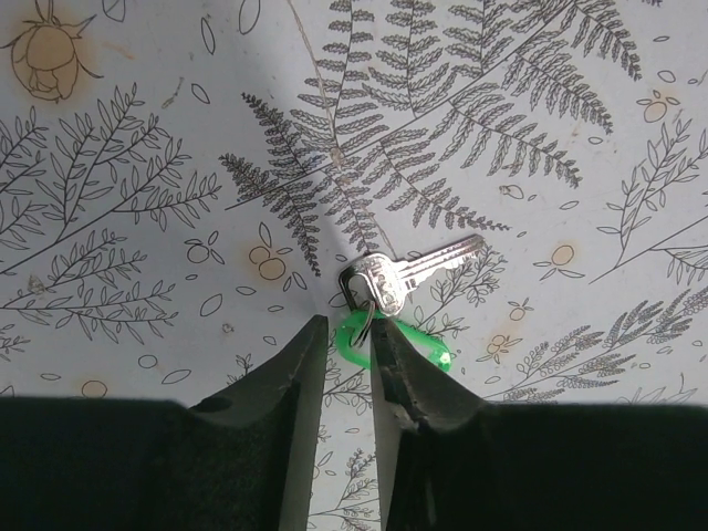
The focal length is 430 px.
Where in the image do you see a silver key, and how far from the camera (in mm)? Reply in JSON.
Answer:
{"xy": [418, 269], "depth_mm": 152}

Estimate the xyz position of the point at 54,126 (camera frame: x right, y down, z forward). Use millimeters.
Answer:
(-85, -41, 120)

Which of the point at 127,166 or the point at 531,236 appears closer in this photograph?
the point at 127,166

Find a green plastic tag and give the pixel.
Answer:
[412, 341]

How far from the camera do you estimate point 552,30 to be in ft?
0.424

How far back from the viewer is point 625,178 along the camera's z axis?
0.151 m

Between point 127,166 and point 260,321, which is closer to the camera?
point 127,166

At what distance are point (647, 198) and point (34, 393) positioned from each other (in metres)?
0.230

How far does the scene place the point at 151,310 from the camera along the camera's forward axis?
0.144m

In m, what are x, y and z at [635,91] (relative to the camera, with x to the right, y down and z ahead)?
(0.092, -0.059, 0.140)

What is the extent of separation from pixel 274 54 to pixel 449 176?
0.213 ft

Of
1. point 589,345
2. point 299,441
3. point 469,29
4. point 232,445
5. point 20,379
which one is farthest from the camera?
point 589,345

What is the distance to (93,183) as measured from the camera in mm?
127

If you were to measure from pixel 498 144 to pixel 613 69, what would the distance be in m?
0.043

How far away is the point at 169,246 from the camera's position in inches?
5.39

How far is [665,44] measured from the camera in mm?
136

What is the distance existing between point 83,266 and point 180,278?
30mm

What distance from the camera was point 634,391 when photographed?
190 mm

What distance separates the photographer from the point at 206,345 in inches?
5.98
